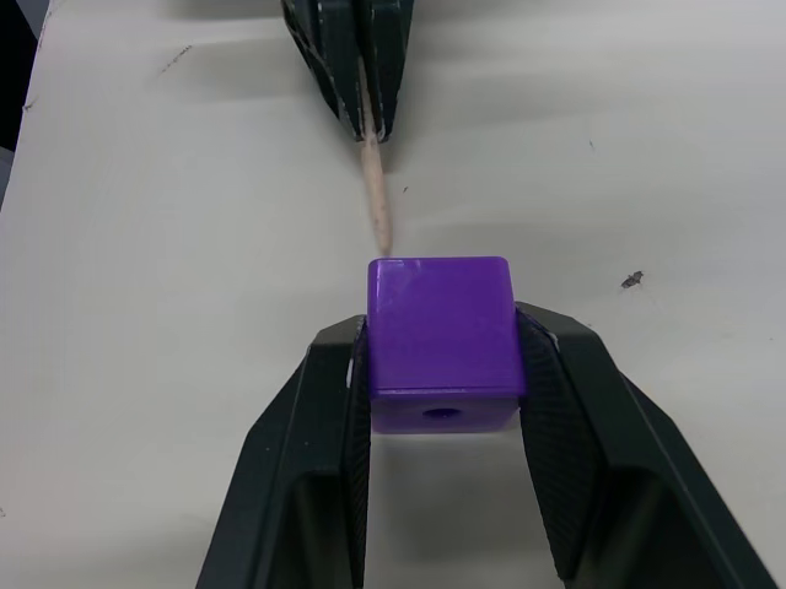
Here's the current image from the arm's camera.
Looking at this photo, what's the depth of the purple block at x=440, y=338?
85 millimeters from the camera.

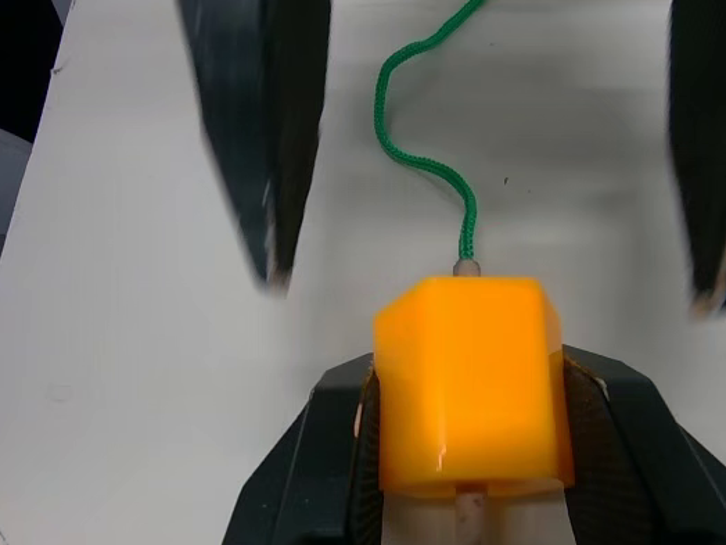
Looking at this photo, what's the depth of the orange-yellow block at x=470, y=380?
76 millimeters from the camera.

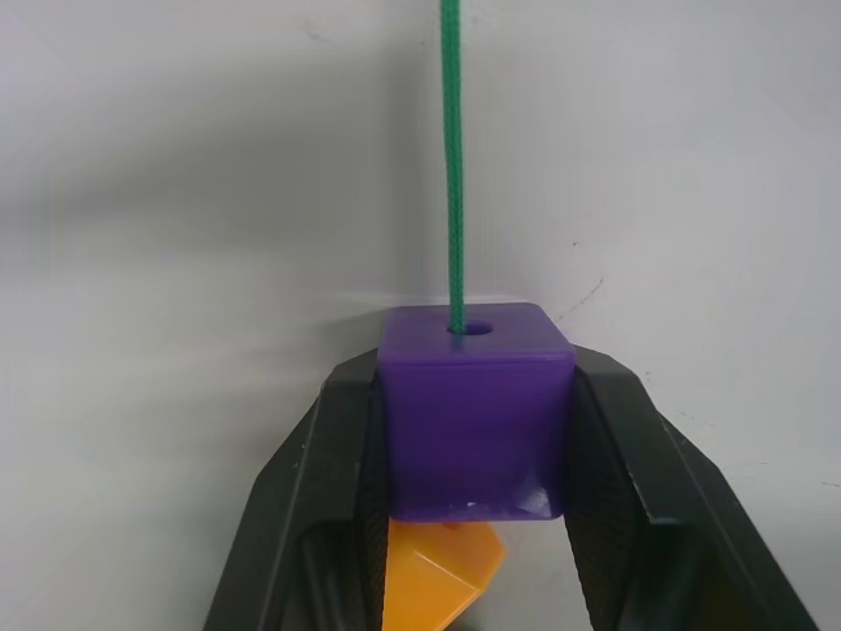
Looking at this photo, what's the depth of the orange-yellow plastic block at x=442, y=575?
95 millimeters from the camera.

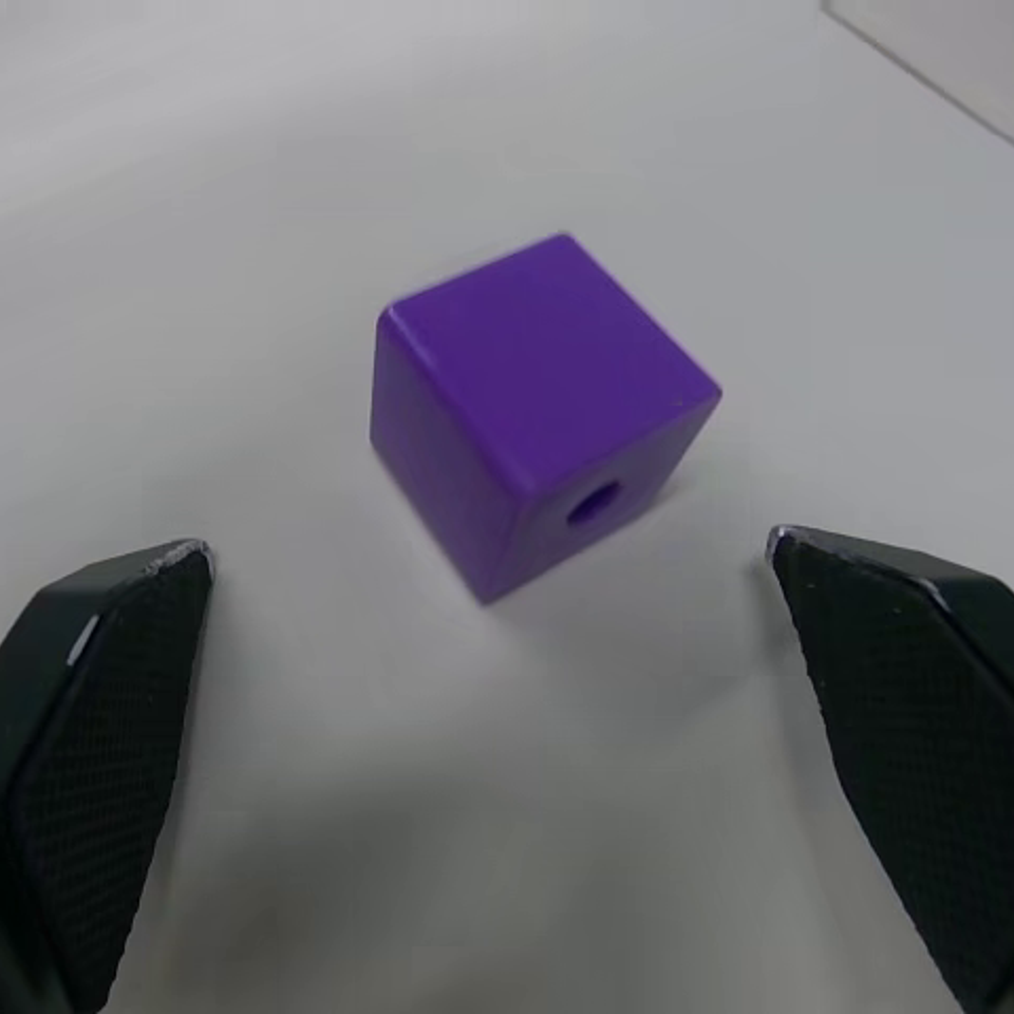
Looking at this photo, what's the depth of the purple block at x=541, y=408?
87 millimeters from the camera.

